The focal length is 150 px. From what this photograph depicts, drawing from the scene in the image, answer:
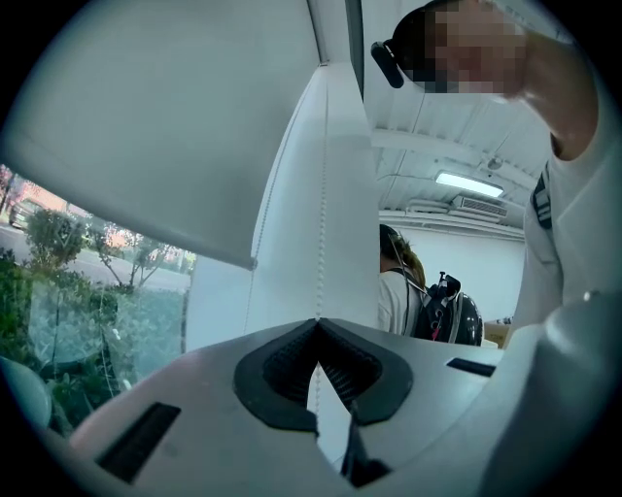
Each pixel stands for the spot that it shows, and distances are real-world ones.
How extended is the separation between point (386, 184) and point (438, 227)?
1459 millimetres

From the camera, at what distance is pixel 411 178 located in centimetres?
180.7

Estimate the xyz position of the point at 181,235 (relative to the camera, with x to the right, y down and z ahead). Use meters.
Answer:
(-0.142, -0.015, 0.126)

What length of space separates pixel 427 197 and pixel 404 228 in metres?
0.725

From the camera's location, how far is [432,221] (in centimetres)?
216.4

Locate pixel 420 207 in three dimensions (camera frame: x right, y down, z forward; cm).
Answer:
(189.1, -74.4, 221.9)

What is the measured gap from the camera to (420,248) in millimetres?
2432

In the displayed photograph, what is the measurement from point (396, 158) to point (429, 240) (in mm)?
1776

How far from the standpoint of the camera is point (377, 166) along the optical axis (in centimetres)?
176.2

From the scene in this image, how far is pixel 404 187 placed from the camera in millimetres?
2042

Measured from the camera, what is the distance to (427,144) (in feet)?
3.783

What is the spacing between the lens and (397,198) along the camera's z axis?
234.4 centimetres

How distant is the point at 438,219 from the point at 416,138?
1572 mm

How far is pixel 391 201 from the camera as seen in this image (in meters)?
2.454

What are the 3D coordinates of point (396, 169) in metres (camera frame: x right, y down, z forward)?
(1.141, -1.109, 1.734)

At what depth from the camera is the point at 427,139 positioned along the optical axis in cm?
113.8
